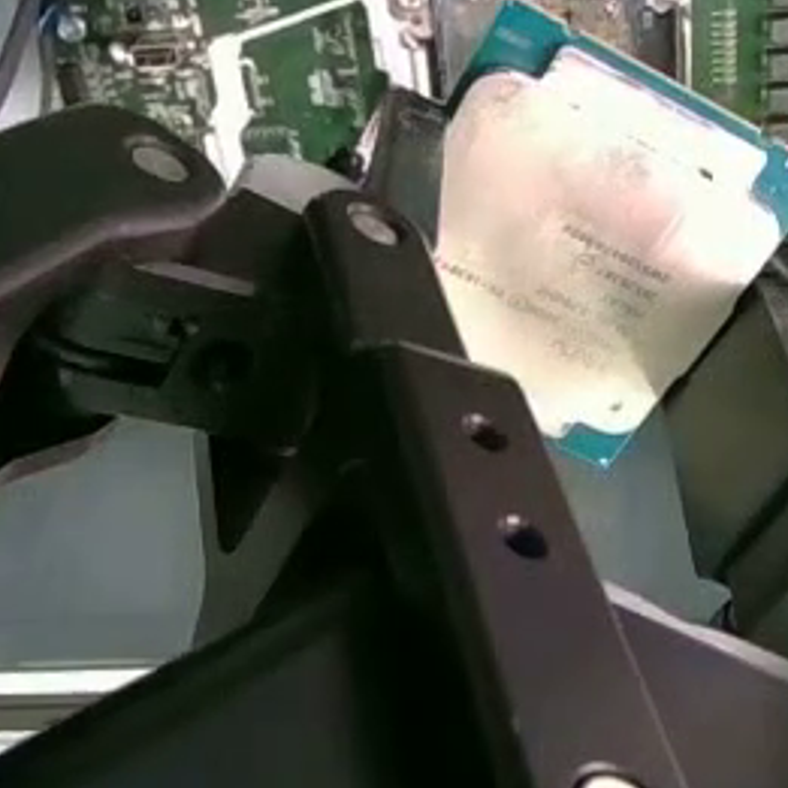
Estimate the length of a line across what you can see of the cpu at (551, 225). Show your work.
Physical size ~ 4.2 cm
Opposite edges: (441, 165), (724, 321)
Apparent size = sqrt((724 - 441)**2 + (321 - 165)**2) = 323 px
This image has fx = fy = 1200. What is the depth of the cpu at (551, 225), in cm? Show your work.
Distance = focal length * physical size / apparent size = 1200 * 4.2 / 323 = 15.6 cm
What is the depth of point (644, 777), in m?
0.068
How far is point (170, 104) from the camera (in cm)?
35.7
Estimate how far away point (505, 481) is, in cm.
8.7
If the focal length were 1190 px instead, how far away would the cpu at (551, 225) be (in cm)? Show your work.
Distance = focal length * physical size / apparent size = 1190 * 4.2 / 323 = 15.5 cm
